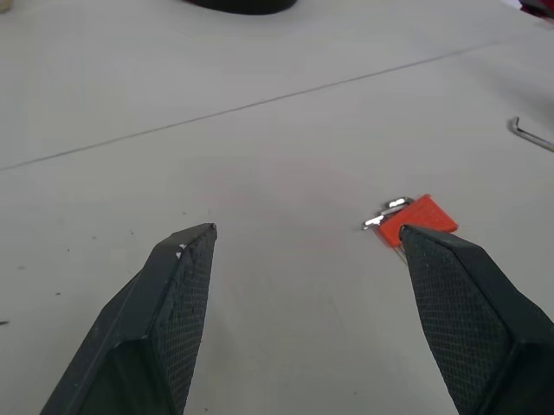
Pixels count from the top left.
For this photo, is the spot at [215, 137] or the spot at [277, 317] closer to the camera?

the spot at [277, 317]

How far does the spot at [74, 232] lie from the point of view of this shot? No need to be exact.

167 millimeters

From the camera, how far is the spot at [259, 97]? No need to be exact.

277 millimeters

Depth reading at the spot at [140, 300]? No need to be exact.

62 millimeters

